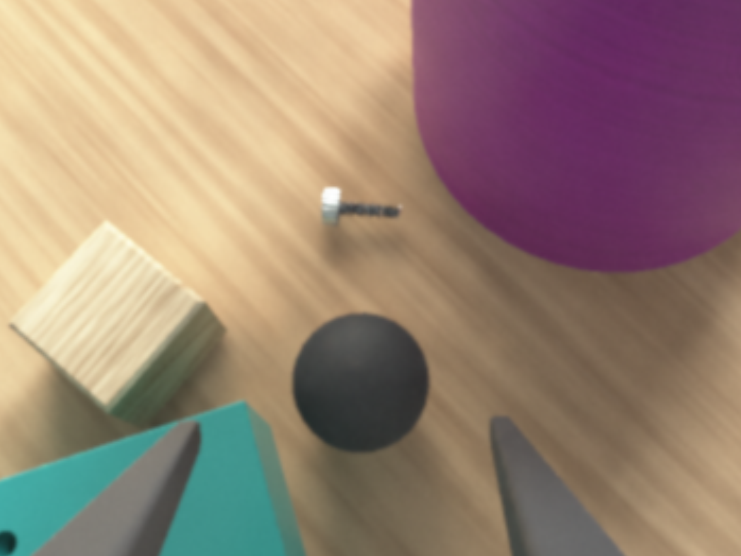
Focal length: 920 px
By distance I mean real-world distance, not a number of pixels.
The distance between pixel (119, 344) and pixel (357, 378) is 6.6 cm.
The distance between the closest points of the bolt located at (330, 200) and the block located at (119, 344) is 4.5 cm.
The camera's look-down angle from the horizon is 74°.
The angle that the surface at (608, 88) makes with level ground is 89°.
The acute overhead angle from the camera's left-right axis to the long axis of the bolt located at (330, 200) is 5°.
